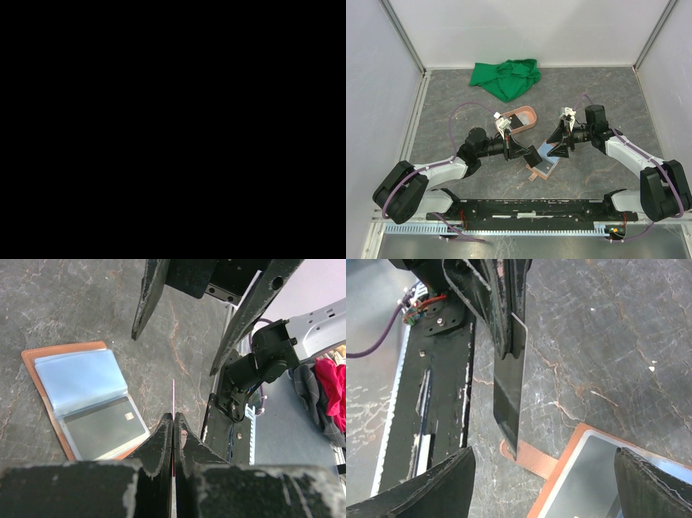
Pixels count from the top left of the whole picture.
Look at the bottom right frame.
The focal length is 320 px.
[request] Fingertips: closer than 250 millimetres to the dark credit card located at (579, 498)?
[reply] Yes
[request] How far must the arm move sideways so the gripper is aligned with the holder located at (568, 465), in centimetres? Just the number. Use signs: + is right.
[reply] +2.1
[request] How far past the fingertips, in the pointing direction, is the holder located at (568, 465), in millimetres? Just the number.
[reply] 67
